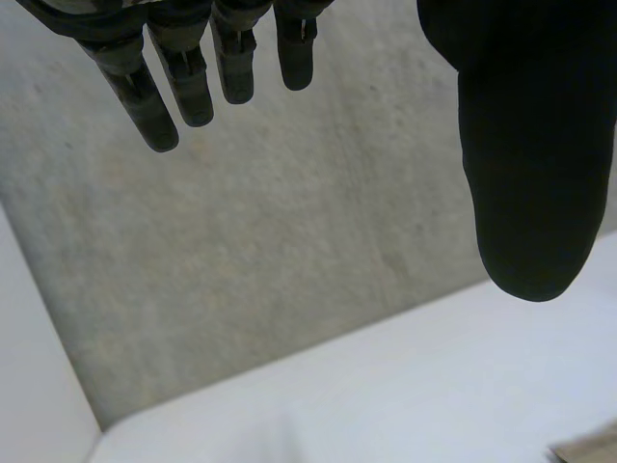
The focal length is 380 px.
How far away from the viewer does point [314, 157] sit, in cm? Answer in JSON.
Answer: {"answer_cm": 68}
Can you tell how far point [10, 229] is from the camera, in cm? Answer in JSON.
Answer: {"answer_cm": 60}
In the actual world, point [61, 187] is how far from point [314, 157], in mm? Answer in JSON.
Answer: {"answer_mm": 421}
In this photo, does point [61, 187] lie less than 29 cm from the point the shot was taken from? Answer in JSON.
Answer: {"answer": false}
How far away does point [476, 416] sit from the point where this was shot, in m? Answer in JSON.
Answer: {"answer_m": 0.43}
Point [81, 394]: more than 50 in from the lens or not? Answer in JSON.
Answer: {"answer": false}
